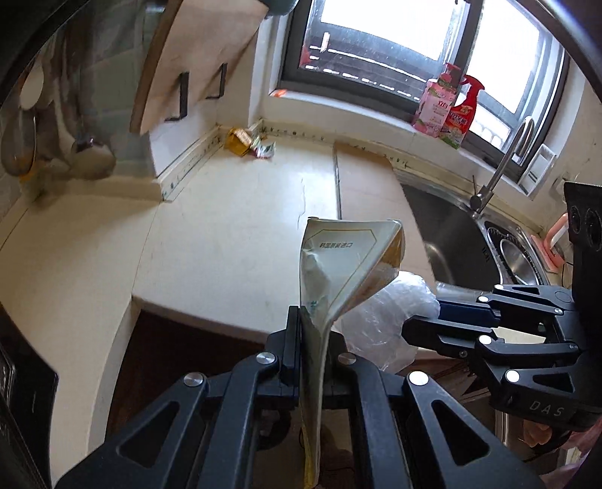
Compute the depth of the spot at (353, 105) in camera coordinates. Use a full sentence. Relative to the camera, the spot at (353, 105) sits at a depth of 583 millimeters.
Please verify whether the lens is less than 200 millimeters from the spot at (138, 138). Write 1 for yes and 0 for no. 0
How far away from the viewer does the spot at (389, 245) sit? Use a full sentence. The distance between the lens and the spot at (389, 245) is 90 millimeters.
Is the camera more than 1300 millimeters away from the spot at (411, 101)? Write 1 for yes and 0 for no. 0
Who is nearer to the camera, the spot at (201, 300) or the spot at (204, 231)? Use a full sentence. In the depth comparison of the spot at (201, 300) and the spot at (204, 231), the closer one is the spot at (201, 300).
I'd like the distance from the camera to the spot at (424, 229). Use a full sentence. The estimated depth of the spot at (424, 229) from the camera is 659 millimeters.
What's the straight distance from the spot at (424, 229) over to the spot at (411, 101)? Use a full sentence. The estimated distance from the spot at (411, 101) to the spot at (424, 229) is 439 millimeters.
